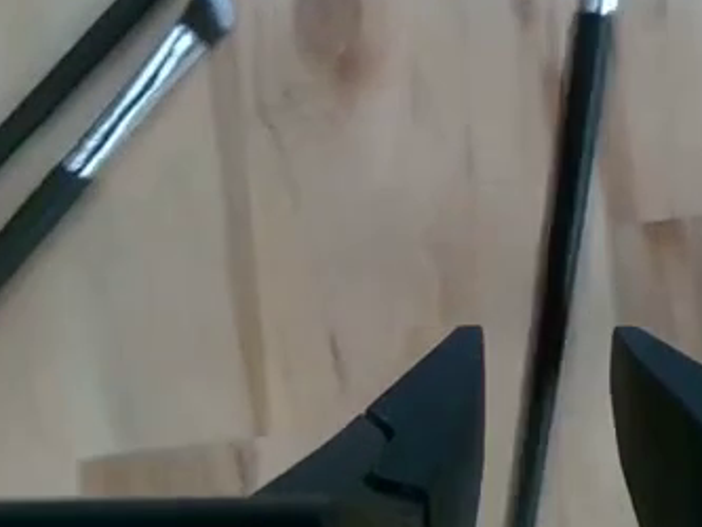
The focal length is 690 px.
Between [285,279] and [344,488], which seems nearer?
[344,488]

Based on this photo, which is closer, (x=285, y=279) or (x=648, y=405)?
(x=648, y=405)

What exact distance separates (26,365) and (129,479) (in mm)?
35

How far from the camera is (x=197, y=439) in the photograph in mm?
174

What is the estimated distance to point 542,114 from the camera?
16.9cm

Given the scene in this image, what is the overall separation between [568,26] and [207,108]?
9.3cm

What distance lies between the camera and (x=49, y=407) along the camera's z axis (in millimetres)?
176

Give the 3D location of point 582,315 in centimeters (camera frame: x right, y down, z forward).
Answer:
(5.9, 1.3, 16.8)

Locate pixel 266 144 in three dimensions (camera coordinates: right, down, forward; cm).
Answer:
(-1.9, -2.9, 17.4)

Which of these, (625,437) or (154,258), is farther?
(154,258)

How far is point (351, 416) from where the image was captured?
0.17 metres

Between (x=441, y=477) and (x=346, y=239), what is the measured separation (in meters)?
0.11

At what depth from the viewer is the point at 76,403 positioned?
6.92 inches

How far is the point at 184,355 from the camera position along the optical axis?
174 mm

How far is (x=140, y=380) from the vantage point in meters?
0.17

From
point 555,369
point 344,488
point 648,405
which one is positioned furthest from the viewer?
point 555,369

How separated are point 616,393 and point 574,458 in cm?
7.8

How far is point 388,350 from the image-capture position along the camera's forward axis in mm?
171

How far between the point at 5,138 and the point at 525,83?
0.12 metres

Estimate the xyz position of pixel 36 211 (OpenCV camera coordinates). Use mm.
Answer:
(-69, -12, 172)

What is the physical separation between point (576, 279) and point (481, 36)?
67 mm

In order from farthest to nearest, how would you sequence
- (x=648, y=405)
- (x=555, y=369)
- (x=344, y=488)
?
(x=555, y=369) > (x=648, y=405) > (x=344, y=488)

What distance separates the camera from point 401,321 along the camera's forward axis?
17.1 centimetres
